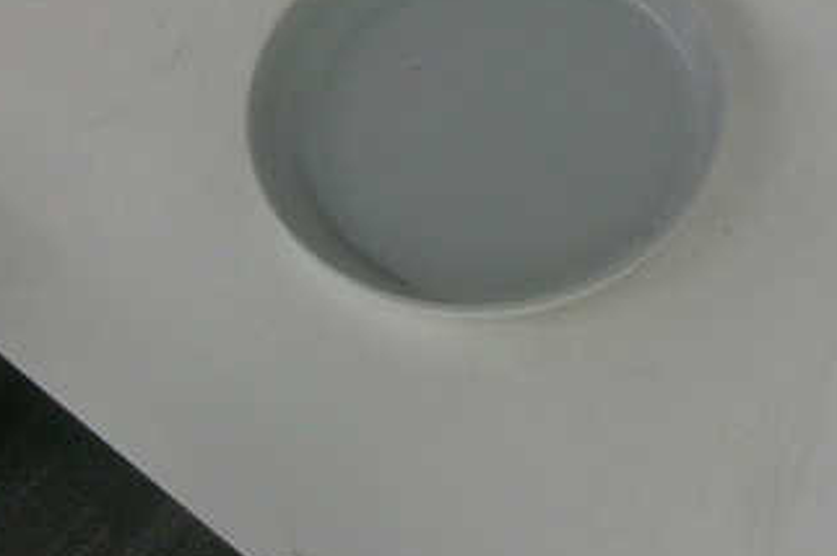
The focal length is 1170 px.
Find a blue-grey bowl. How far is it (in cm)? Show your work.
Position in the image: (487, 110)
Endpoints: (248, 110), (723, 110)
Size in pixels = 723 - 248 = 475 px
Actual size ≈ 18.2 cm
Distance from the camera = focal length · actual size / size in pixels = 1170 · 18.2 / 475 = 44.8 cm
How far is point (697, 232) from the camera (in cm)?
43.8
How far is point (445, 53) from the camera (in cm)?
47.9
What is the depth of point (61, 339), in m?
0.45
